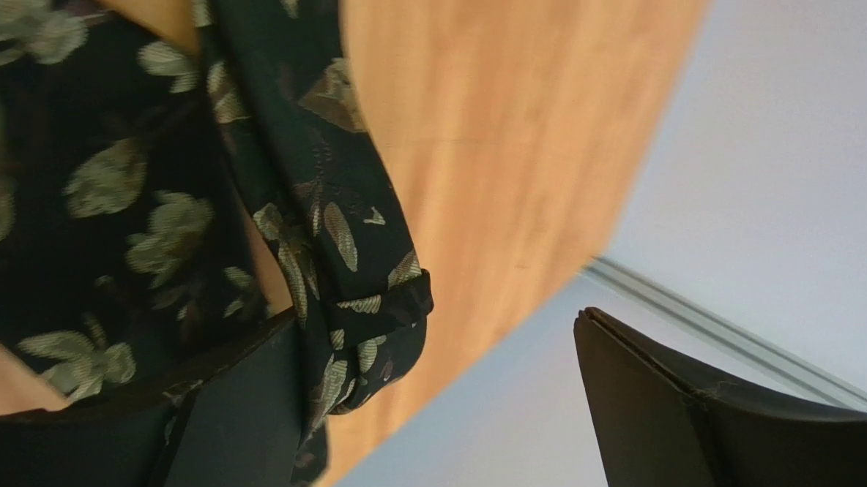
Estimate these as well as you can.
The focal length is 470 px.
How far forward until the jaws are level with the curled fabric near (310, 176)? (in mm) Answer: 21 millimetres
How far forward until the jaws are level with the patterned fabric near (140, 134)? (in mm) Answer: 29 millimetres
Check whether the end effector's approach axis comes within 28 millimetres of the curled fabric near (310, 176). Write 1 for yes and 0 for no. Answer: 0
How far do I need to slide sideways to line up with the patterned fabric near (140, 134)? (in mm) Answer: left by 86 millimetres
